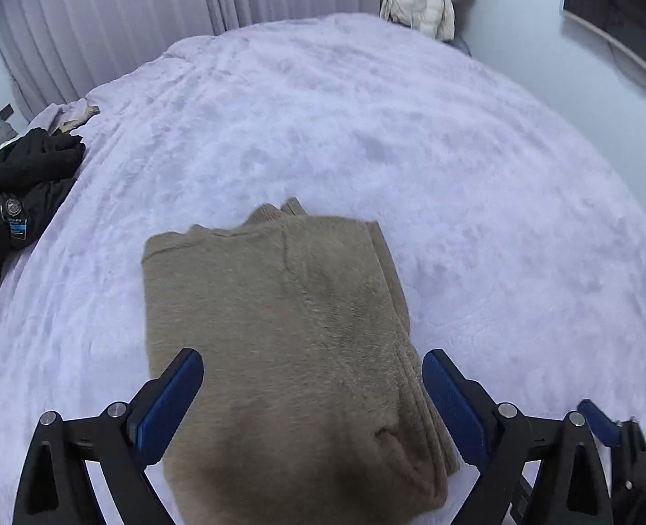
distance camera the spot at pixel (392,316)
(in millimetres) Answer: 212
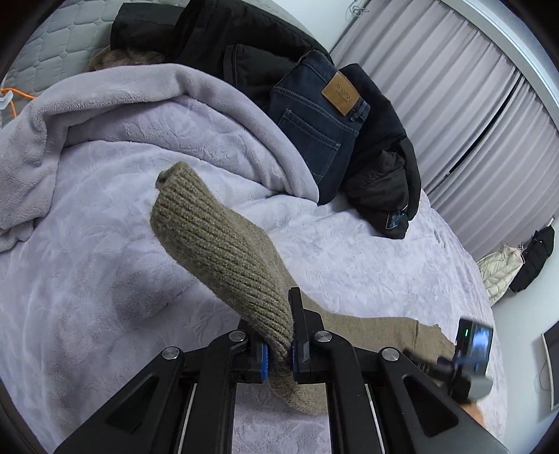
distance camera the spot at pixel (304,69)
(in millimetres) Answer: 276
